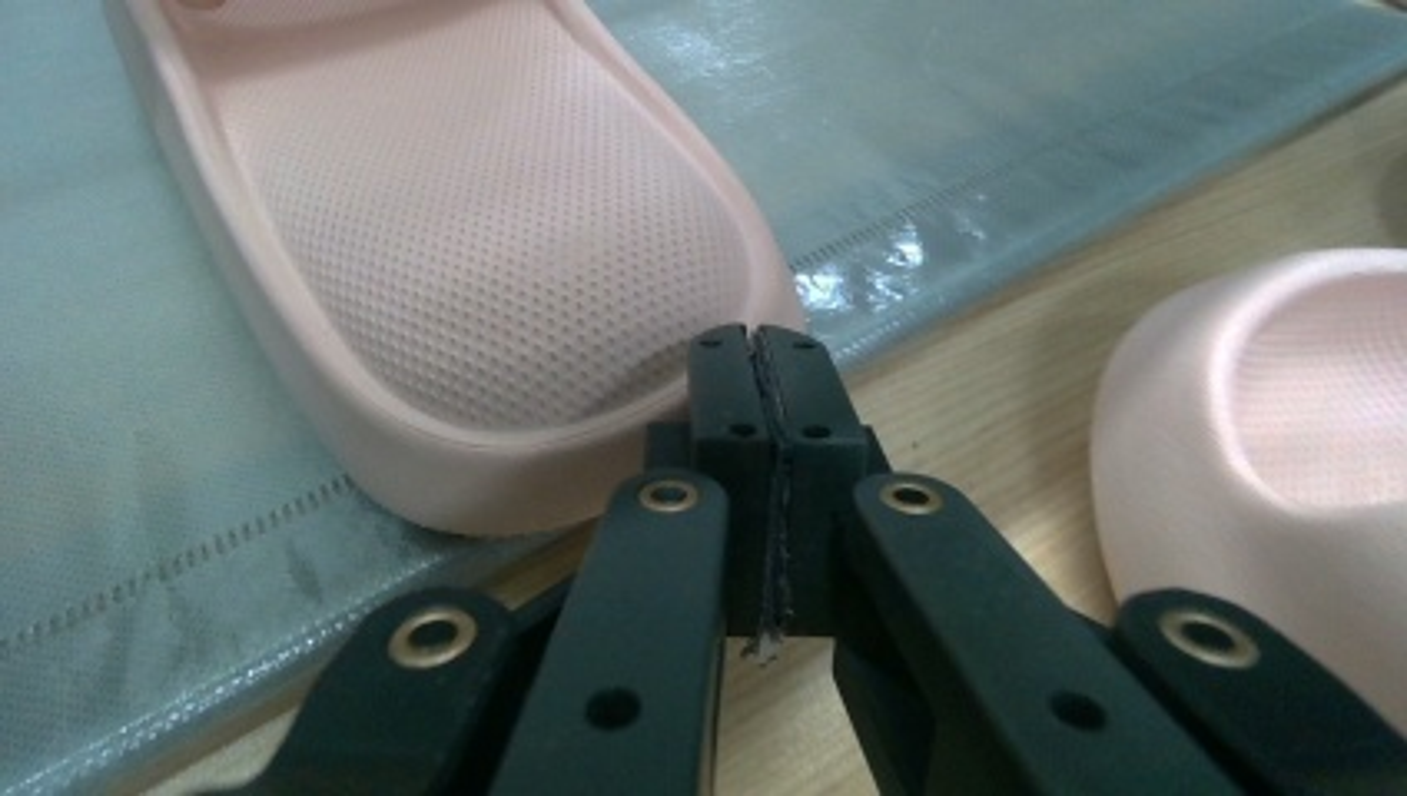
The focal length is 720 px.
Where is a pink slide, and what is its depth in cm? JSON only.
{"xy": [486, 227], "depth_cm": 12.1}
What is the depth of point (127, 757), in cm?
10.4
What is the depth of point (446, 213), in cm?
12.3
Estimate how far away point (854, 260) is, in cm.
16.1
